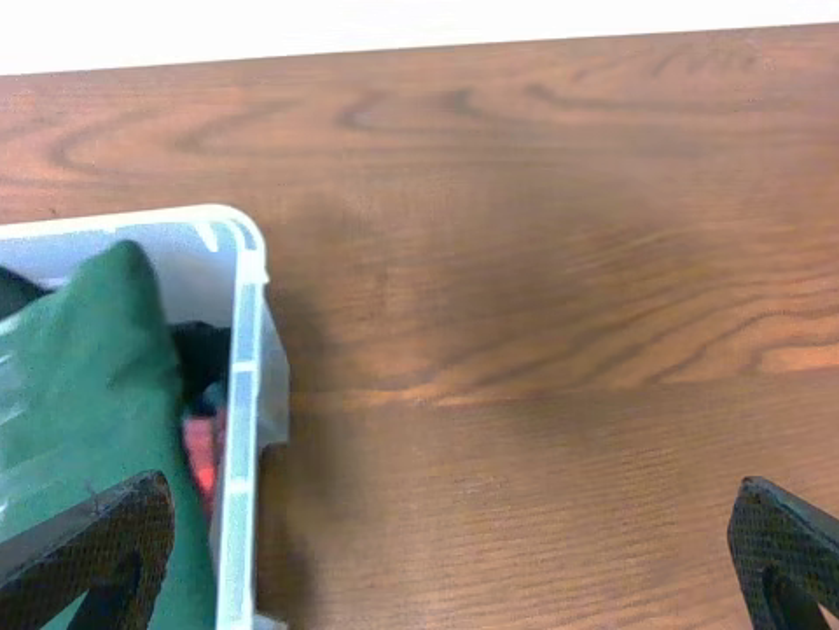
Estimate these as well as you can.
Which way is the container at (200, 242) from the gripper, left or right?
left

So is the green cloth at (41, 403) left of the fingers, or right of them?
left

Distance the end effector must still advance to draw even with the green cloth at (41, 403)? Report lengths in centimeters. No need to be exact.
11

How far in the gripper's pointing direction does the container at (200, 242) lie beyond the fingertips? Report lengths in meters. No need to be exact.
0.21

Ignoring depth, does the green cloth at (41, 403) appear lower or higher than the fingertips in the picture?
higher

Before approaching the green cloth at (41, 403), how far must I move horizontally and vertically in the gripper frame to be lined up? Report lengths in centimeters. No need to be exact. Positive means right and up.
(-16, -5)

